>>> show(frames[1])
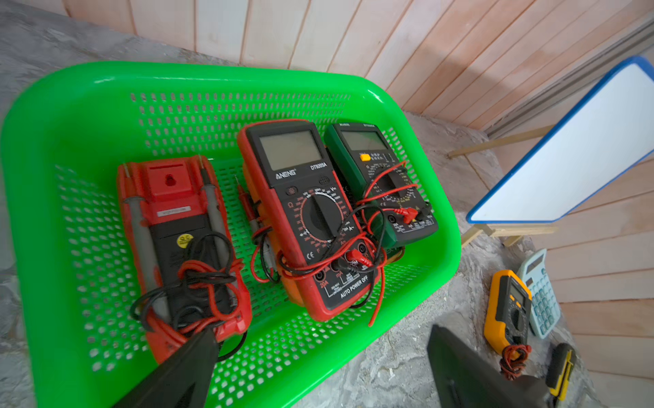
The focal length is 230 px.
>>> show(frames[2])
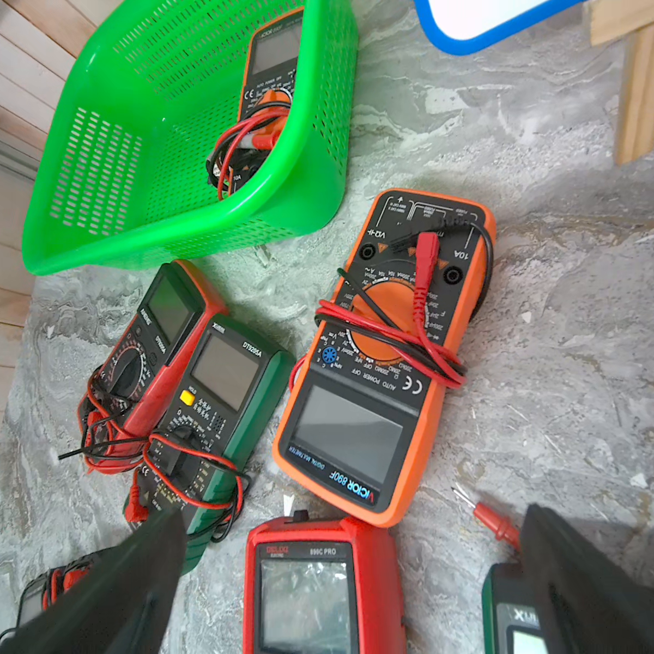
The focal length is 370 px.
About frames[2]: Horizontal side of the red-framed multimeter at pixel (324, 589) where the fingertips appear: right
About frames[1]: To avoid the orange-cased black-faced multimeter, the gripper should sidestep right.
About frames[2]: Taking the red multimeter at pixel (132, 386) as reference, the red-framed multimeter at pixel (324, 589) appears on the right side in the photo.
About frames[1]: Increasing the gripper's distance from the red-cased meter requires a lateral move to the right.
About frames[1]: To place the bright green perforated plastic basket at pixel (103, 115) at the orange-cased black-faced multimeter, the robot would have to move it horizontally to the right in the image.
